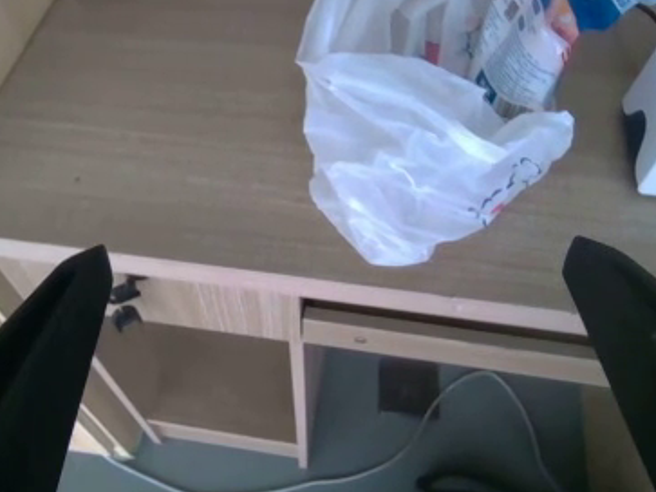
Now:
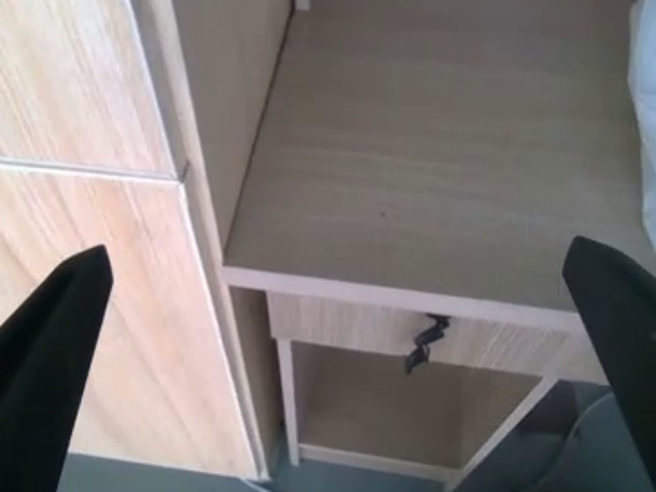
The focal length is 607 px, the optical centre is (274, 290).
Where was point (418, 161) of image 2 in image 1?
[127, 132]
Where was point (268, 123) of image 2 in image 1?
[1, 99]
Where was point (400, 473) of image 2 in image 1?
[256, 449]
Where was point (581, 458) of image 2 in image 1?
[436, 436]
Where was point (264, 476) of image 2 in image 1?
[122, 453]
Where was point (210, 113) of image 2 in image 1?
out of view
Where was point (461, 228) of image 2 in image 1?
[146, 192]
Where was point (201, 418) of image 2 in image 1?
hidden
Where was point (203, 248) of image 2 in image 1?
out of view
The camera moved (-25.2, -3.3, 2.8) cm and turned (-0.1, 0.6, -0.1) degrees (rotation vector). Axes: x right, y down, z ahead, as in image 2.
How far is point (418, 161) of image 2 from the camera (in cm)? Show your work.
Same point in image 1: (127, 132)
Lens distortion: small
With the camera's turn undone = (127, 132) rotated by (0.1, -0.6, 0.1) degrees = (120, 130)
Shift in x = 120 - 418 = -298 px
Pixels from centre = 120 - 274 = -154 px
Depth = (focal length * move right - pixels from centre * move ahead) / shift = (607 * (-25.2) - (-154) * 2.8) / (-298) = (-15296.4 - (-431.2)) / (-298) = -14865.2 / (-298) = 49.9 cm
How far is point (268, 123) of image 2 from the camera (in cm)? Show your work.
Same point in image 1: (1, 99)
Lens distortion: small
With the camera's turn undone = (1, 99) rotated by (0.1, -0.6, 0.1) degrees = (-6, 96)
Shift in x = -6 - 268 = -274 px
Pixels from centre = -6 - 274 = -280 px
Depth = (focal length * move right - pixels from centre * move ahead) / shift = (607 * (-25.2) - (-280) * 2.8) / (-274) = (-15296.4 - (-784)) / (-274) = -14512.4 / (-274) = 53.0 cm
